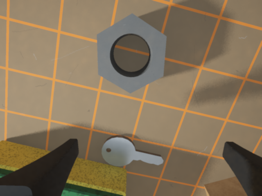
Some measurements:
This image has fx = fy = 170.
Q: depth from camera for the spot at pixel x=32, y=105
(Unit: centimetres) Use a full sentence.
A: The distance from the camera to the spot at pixel x=32, y=105 is 13 centimeters.
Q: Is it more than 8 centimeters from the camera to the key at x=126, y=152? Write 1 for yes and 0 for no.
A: 1
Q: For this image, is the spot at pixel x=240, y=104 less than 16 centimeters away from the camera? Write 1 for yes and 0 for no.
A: 1
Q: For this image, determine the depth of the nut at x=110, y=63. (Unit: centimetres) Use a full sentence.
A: The distance from the camera to the nut at x=110, y=63 is 10 centimeters.
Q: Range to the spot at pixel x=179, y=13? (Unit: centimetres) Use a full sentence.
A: The spot at pixel x=179, y=13 sits 11 centimeters from the camera.
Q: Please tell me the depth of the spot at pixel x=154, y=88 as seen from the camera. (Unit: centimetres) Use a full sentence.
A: The photo places the spot at pixel x=154, y=88 at a depth of 12 centimeters.
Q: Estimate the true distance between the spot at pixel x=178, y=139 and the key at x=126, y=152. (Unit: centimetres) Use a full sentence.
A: The direct distance between the spot at pixel x=178, y=139 and the key at x=126, y=152 works out to 4 centimeters.
